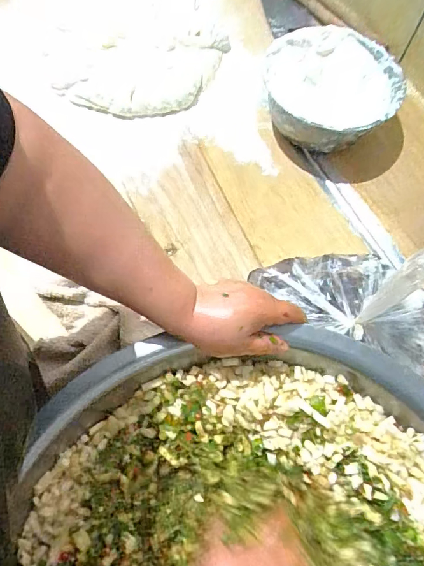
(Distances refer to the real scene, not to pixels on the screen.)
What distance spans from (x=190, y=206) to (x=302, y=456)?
1.254 ft

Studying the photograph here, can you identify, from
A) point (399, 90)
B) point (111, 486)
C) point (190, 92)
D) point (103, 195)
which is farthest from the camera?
point (190, 92)

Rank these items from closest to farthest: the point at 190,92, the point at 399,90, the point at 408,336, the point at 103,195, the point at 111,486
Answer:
the point at 103,195, the point at 111,486, the point at 408,336, the point at 399,90, the point at 190,92

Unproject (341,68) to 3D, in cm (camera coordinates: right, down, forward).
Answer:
(20.6, -34.1, 59.8)

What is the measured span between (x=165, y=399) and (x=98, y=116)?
52.9 centimetres

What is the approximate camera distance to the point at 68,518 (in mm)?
351

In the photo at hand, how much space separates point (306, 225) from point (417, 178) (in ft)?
0.665

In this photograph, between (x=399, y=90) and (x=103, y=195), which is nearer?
(x=103, y=195)

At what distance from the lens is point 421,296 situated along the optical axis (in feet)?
1.534

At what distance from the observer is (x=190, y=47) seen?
65.3cm

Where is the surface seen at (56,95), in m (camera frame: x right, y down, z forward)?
(-0.279, -0.337, 0.676)

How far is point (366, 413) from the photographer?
15.16 inches

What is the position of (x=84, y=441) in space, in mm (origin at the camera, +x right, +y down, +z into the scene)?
(-128, 159, 377)

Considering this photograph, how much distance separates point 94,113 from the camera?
67.4cm

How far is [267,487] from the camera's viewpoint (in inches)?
15.33

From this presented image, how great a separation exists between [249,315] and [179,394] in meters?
0.122

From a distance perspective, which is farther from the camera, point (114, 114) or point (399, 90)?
point (114, 114)

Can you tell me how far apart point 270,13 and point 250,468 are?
0.791 m

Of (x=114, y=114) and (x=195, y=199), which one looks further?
(x=114, y=114)

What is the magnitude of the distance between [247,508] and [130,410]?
0.149 meters

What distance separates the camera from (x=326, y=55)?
59.9 centimetres

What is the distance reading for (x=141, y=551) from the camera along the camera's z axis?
13.98 inches

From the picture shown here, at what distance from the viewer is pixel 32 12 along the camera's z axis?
2.548ft
